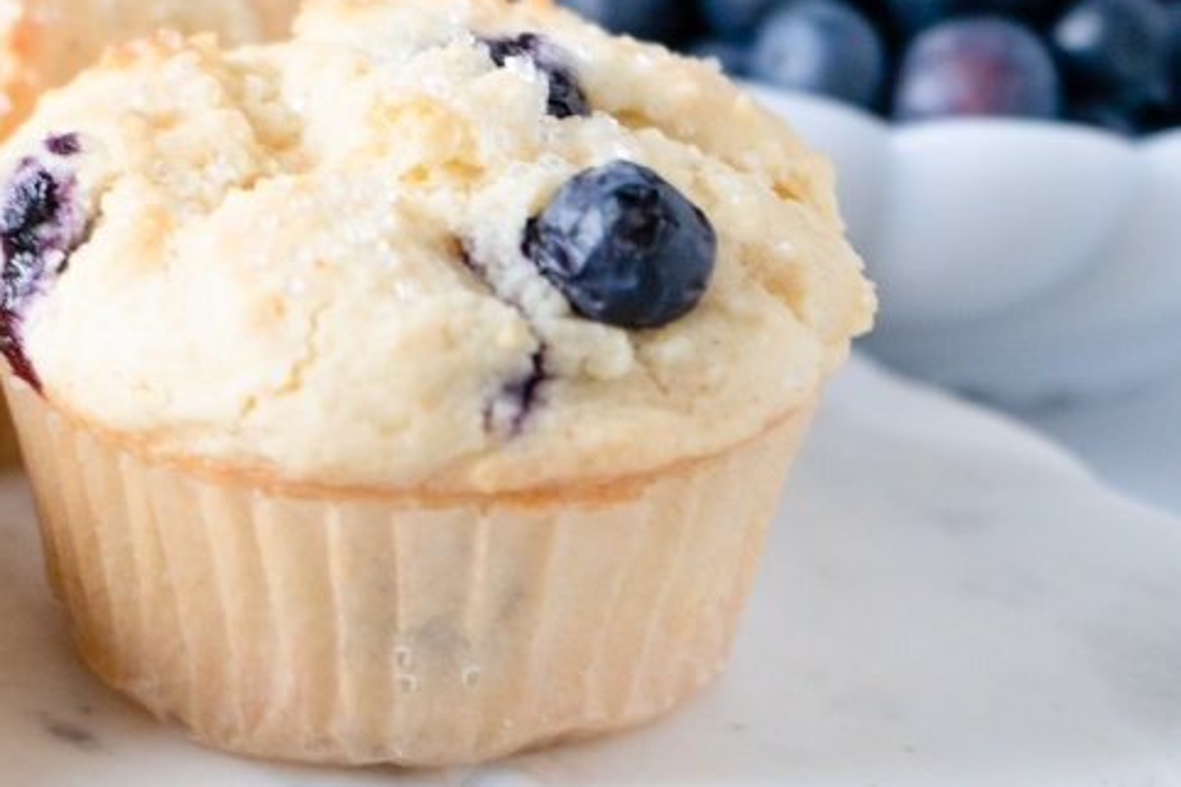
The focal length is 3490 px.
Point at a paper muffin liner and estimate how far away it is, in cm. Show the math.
Location: (398, 599)
Edges: (60, 592), (736, 606)
Apparent size = √((736 − 60)² + (606 − 592)²) = 676 px
Actual size ≈ 5.5 cm
Distance = focal length × actual size ÷ apparent size = 3490 × 5.5 ÷ 676 = 28.4 cm
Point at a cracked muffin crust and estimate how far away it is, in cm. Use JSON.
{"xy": [412, 253], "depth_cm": 27.6}
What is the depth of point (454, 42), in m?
0.30
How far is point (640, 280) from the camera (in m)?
0.27
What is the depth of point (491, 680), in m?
0.28
